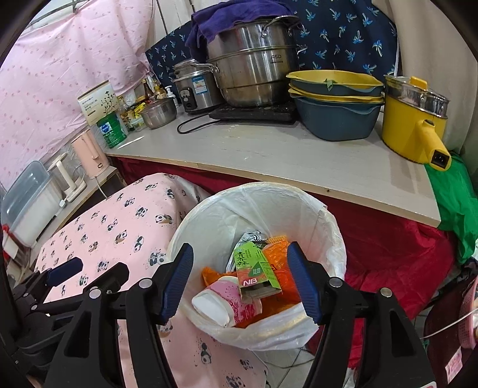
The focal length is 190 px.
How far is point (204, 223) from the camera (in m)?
0.33
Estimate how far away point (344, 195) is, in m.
0.25
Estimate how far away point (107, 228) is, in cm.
36.3
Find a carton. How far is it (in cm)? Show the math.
Pixel: (254, 269)
Opposite edges: (236, 273), (270, 264)
Span in the image = √((270 - 236)² + (273 - 264)²) = 35 px
Actual span ≈ 5.3 cm
Distance = focal length × actual span / span in the image = 190 × 5.3 / 35 = 28.8 cm
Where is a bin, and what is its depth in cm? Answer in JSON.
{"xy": [209, 221], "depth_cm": 33.4}
